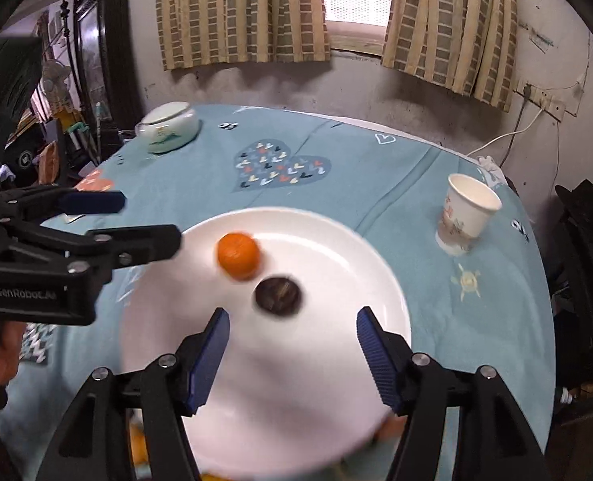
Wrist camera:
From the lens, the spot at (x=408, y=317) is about 7.2 in away.
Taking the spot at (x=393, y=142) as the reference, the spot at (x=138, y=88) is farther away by 27.8 in.
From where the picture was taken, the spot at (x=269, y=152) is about 16.4 in away.
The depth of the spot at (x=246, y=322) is 8.4 in.
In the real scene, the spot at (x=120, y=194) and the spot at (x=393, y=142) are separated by 17.8 in, point to point.
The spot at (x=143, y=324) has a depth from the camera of 7.6 in.
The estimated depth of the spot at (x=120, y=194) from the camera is 6.2 in.
